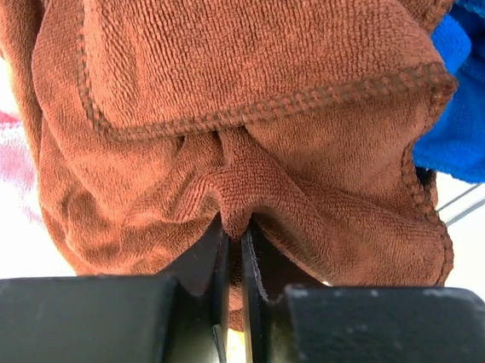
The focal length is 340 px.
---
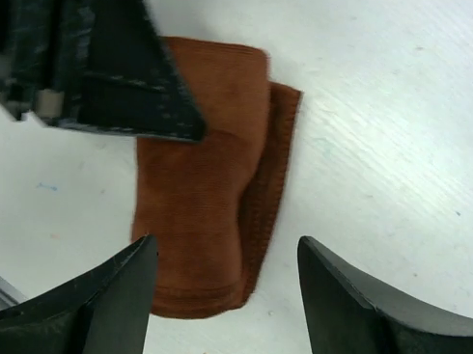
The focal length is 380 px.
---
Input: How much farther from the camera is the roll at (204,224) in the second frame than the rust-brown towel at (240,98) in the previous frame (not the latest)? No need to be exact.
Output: 10 centimetres.
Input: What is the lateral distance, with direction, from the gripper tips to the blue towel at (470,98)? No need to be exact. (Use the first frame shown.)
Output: 11 centimetres to the right.
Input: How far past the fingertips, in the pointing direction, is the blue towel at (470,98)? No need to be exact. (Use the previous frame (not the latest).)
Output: 5 centimetres.
